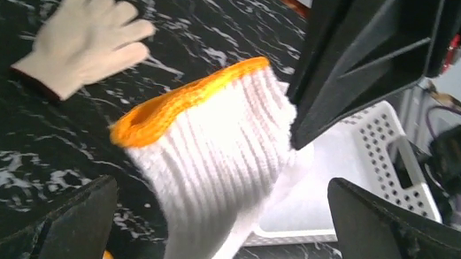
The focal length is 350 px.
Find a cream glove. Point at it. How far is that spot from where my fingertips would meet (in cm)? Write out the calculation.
Where the fingertips would meet: at (221, 185), depth ≈ 14.9 cm
Cream glove: at (84, 41), depth ≈ 47.4 cm
Forward = object depth − fingertip depth = 47.4 − 14.9 = 32.5 cm
Right of the fingertips ≈ -19.0 cm
Down from the fingertips ≈ -15.6 cm
Total distance = √(forward² + right² + down²) = √(32.5² + (-19.0)² + (-15.6)²) = 40.8 cm
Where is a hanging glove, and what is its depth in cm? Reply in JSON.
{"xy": [212, 165], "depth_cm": 14.2}
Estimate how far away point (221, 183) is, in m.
0.145
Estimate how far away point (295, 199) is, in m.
0.491
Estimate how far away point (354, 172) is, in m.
0.563
